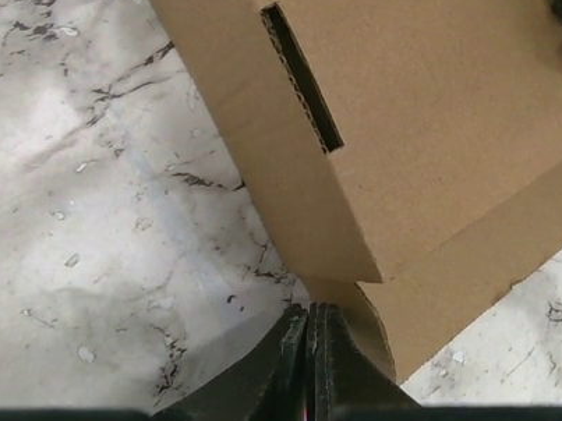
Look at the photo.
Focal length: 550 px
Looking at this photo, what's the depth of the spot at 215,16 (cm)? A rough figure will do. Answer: It's roughly 12 centimetres from the lens.
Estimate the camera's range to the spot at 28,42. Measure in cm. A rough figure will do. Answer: Roughly 14 centimetres from the viewpoint.
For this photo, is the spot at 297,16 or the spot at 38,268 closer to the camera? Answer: The spot at 297,16 is closer.
